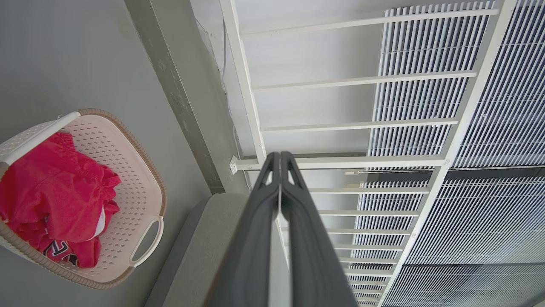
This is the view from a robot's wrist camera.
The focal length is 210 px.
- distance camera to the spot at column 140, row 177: 17.9 inches
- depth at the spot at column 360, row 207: 47.3 inches
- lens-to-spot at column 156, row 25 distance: 22.1 inches
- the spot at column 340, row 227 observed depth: 53.3 inches
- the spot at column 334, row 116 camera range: 42.3 inches
